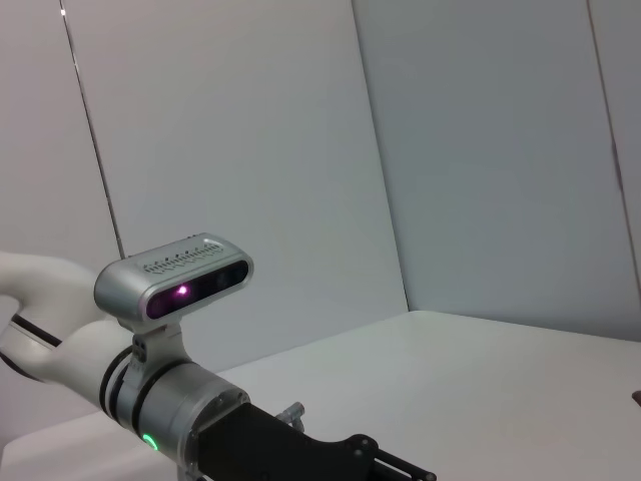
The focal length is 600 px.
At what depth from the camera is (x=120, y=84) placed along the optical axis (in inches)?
30.02

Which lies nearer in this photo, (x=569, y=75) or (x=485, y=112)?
(x=569, y=75)

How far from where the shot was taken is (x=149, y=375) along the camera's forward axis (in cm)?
36.3

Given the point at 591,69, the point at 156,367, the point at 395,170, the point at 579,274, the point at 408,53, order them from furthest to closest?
1. the point at 395,170
2. the point at 408,53
3. the point at 579,274
4. the point at 591,69
5. the point at 156,367

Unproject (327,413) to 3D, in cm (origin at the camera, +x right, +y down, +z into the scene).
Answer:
(0.0, 16.6, 58.8)

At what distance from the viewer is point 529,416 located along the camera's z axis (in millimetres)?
498

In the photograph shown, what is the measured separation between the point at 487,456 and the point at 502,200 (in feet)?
1.289

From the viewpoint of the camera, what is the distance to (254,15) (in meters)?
0.844

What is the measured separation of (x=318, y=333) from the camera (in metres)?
0.885

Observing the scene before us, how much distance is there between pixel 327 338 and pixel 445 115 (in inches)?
14.02

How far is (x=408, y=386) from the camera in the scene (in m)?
0.621

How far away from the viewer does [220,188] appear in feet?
2.693

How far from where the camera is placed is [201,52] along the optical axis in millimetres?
810

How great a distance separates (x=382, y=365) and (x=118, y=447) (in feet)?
0.969

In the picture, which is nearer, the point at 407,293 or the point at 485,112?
the point at 485,112

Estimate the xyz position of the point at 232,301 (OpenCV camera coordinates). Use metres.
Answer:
(-0.128, 0.081, 0.826)

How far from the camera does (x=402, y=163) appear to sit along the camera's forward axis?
0.905 meters

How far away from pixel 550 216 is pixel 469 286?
17.7cm

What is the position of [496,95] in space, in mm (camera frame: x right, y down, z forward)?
(203, -175, 730)

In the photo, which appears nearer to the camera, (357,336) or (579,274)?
(579,274)

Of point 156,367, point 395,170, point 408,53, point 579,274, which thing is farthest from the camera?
point 395,170

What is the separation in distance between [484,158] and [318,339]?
1.129 feet

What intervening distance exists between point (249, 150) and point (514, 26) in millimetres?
371
